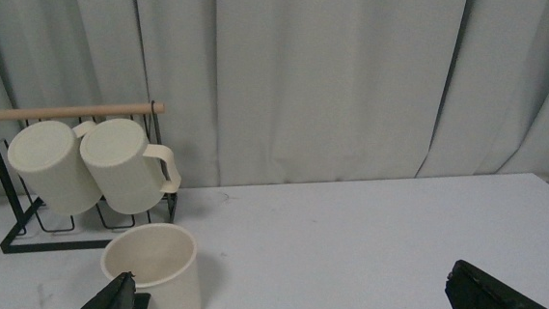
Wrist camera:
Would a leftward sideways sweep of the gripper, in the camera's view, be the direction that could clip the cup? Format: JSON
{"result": "yes"}
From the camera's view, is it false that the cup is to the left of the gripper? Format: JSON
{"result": "no"}
